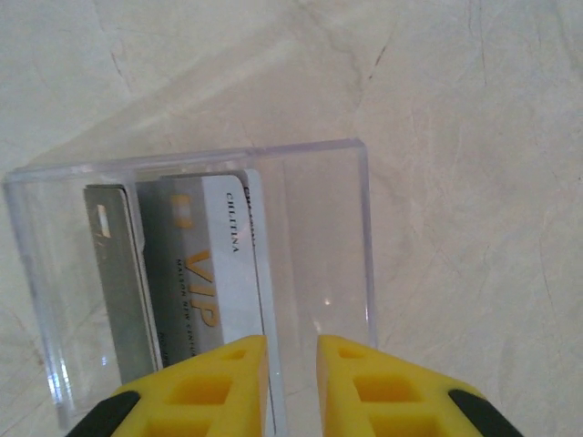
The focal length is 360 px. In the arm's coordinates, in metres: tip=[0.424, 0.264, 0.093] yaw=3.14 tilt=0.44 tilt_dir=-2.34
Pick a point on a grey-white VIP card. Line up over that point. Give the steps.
Grey-white VIP card: pixel (196, 264)
Spot straight below the gripper: (274, 326)
Offset right in the image ≈ -0.021 m
Offset up in the image ≈ 0.017 m
Image right, in the arm's axes = (cos(yaw), sin(yaw)) = (cos(3.14), sin(3.14)) = (-1.000, 0.002)
Image up, in the arm's axes = (-sin(yaw), cos(yaw)) = (-0.002, -1.000)
Move = offset right × image right + offset up × image up = -0.021 × (-1.000, 0.002) + 0.017 × (-0.002, -1.000) = (0.021, -0.017) m
Target = tip + move = (0.424, 0.264) + (0.021, -0.017) = (0.445, 0.247) m
Length of the move = √(0.021² + (-0.017)²) = 0.027 m
Lined up before the move (within 0.02 m)? 0.027 ≥ 0.02, so no
